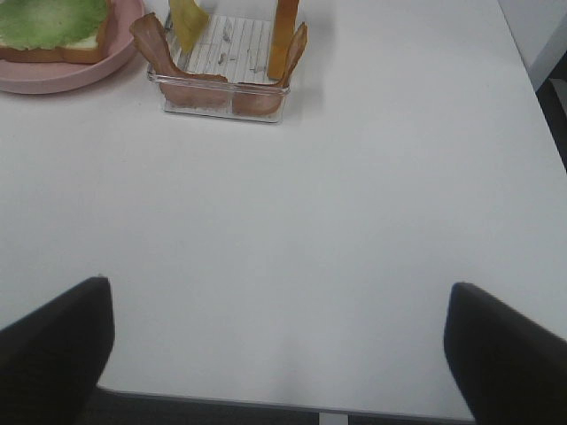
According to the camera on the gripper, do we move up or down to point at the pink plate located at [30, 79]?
Up.

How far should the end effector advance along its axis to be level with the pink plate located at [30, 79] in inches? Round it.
13 inches.

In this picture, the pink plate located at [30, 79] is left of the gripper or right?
Left.

